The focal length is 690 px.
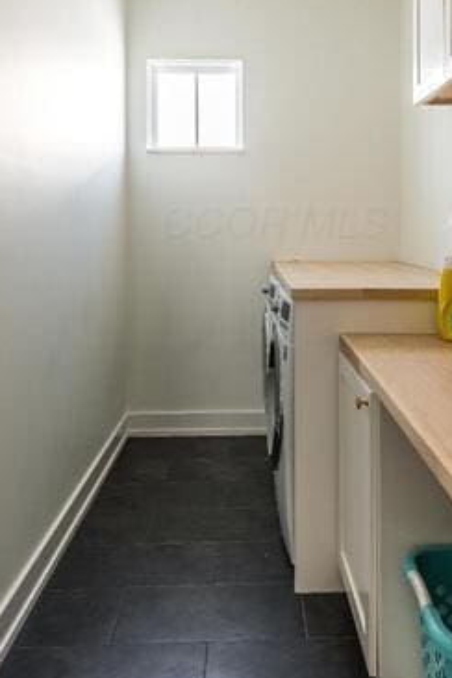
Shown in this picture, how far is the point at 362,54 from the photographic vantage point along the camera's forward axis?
12.4ft

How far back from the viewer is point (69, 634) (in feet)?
7.48

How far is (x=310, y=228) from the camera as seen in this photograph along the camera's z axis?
13.1ft

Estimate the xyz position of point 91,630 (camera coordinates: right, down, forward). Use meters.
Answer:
(-0.39, 0.84, 2.29)

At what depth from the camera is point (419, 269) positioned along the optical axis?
11.2 feet

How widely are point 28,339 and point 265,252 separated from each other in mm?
1987

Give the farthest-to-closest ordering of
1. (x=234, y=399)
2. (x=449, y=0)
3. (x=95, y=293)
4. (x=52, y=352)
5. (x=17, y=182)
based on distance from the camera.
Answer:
(x=234, y=399) > (x=95, y=293) > (x=52, y=352) > (x=17, y=182) > (x=449, y=0)

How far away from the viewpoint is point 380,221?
3.96 meters

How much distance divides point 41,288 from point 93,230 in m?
0.82

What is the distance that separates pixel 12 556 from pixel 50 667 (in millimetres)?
324

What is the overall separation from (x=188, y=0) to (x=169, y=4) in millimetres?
110

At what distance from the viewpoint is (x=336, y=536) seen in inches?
95.1

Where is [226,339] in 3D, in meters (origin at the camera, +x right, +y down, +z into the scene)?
(0.02, -0.03, 4.08)

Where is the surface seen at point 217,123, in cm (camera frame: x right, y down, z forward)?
(-5, -130, 394)

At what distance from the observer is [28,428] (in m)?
2.35

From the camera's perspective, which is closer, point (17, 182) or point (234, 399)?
point (17, 182)

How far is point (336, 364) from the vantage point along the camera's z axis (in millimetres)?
2323

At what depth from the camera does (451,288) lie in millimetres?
2139

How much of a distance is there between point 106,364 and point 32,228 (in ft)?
4.48

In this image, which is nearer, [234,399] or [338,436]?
[338,436]

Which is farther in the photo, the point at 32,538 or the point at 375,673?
the point at 32,538

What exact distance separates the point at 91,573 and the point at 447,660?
1505mm

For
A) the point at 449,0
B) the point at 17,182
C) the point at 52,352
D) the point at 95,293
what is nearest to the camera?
the point at 449,0
